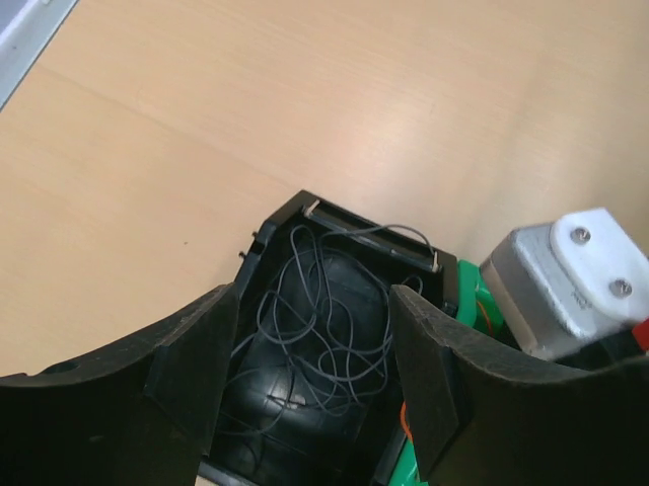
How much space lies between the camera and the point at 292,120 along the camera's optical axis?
32.4 cm

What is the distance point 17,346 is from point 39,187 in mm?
124

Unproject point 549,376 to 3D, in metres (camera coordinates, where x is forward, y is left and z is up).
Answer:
(0.061, -0.035, -0.020)

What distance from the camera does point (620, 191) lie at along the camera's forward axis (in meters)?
0.315

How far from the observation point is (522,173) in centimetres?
31.7

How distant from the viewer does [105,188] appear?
314 millimetres

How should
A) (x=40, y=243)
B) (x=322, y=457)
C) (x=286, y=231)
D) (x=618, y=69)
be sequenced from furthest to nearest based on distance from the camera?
(x=618, y=69)
(x=40, y=243)
(x=322, y=457)
(x=286, y=231)

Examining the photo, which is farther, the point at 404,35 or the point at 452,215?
the point at 404,35

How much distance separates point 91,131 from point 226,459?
0.910 ft

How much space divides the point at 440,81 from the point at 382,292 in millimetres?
184

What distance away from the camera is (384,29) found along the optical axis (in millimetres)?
339

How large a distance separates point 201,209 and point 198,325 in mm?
219

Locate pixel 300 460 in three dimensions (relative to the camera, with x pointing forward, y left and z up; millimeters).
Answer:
(278, 19, -149)

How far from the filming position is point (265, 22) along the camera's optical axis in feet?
1.113

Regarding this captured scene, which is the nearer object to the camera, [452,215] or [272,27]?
[452,215]

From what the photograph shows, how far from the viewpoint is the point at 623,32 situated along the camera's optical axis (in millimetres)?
338

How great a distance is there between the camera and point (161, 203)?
0.312m

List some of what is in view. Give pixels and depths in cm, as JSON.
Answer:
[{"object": "black bin", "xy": [274, 227], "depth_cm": 23.1}]
